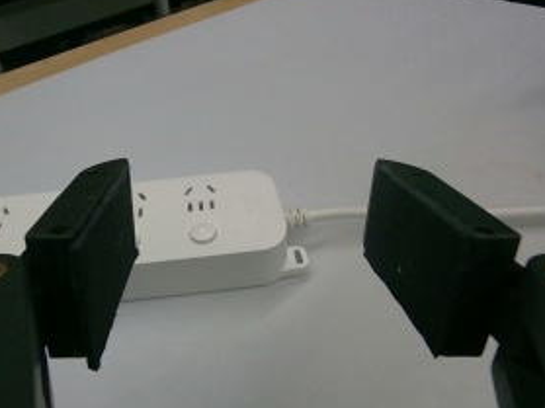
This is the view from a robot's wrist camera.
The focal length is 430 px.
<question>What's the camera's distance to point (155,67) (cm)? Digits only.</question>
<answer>45.4</answer>
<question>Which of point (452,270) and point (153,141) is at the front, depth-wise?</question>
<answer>point (452,270)</answer>
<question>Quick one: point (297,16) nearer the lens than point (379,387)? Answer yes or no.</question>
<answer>no</answer>
